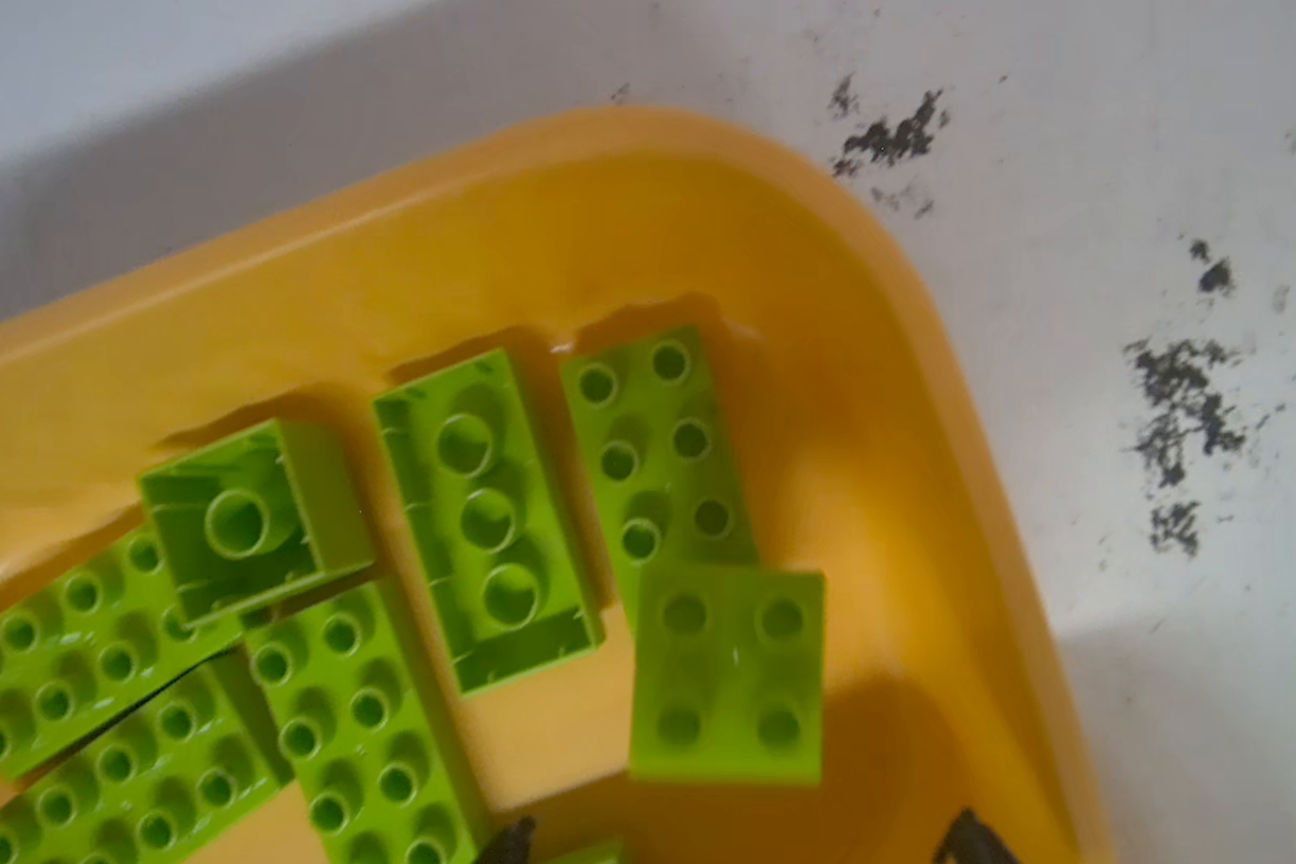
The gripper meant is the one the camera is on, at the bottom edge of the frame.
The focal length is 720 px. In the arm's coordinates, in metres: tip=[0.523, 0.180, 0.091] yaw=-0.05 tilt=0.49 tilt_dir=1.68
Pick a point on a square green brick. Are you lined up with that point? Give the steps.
Square green brick: at (730, 672)
Where the gripper would land: (751, 784)
Error right in the picture ≈ -0.004 m
Error up in the picture ≈ 0.016 m
Picture right, in the arm's axes = (cos(yaw), sin(yaw)) = (cos(-0.05), sin(-0.05)) = (0.999, -0.050)
Picture up, in the arm's axes = (-sin(yaw), cos(yaw)) = (0.050, 0.999)
Move = error right * picture right + error up * picture up = -0.004 * (0.999, -0.050) + 0.016 * (0.050, 0.999) = (-0.003, 0.016) m
New position = tip + move = (0.523, 0.180) + (-0.003, 0.016) = (0.520, 0.196) m
Length of the move = sqrt((-0.003)^2 + 0.016^2) = 0.016 m
Lined up (within 0.02 m)? 0.016 < 0.02, so yes
